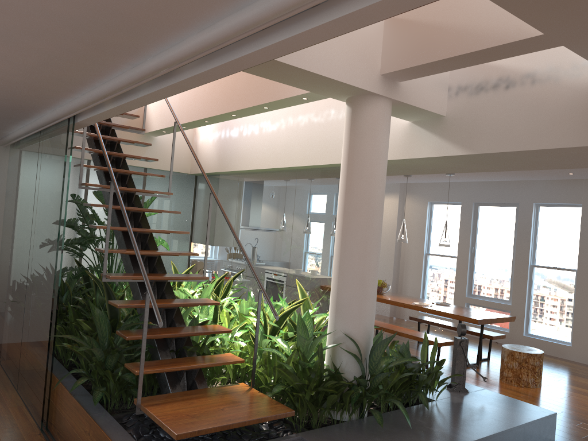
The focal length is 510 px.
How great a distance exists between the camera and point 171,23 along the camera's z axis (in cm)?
190

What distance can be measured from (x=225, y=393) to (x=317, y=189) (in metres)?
2.58

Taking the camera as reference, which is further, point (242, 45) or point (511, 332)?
point (511, 332)

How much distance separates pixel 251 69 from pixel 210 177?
409 centimetres

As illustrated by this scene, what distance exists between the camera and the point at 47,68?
105 inches

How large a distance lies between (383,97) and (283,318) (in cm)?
198

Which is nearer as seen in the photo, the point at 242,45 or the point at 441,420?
the point at 242,45

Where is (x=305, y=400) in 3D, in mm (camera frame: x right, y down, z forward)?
(70, 1121, 3172)

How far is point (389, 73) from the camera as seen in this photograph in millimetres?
3413

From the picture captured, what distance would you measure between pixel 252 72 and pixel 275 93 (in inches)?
48.5

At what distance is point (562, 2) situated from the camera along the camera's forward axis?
223cm

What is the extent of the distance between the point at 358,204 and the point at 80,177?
2.34m

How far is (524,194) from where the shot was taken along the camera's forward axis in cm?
829

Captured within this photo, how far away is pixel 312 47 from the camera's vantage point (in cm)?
308

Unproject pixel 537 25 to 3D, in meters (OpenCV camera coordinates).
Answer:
(1.19, -0.95, 2.48)

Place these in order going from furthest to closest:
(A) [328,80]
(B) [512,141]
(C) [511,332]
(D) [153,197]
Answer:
(C) [511,332] > (D) [153,197] > (B) [512,141] > (A) [328,80]

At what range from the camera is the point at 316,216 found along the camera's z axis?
526cm

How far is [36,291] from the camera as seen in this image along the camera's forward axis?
414 centimetres

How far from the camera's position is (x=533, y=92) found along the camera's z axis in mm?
3386

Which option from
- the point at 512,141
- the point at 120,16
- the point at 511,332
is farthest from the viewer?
the point at 511,332

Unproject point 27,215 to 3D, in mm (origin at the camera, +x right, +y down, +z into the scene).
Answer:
(-2436, -50, 4650)

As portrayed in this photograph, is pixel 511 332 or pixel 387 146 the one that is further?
pixel 511 332

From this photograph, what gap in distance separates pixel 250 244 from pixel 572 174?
3.92 metres
